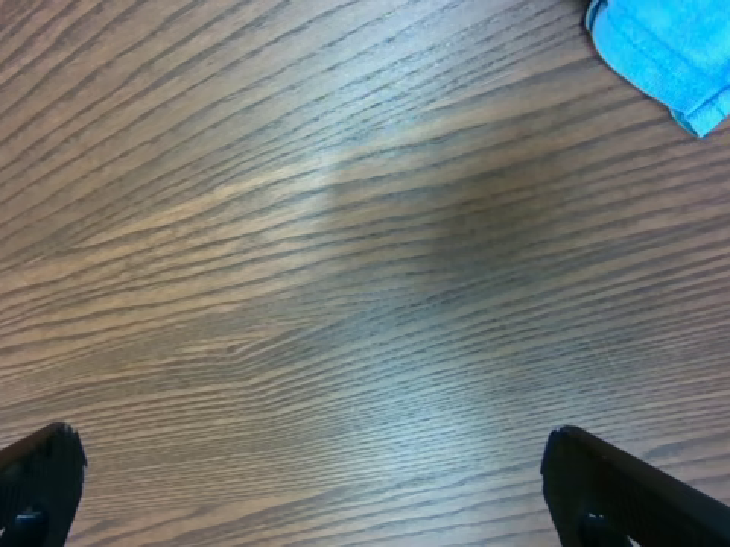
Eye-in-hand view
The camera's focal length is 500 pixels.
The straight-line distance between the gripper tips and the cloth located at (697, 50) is 179mm.
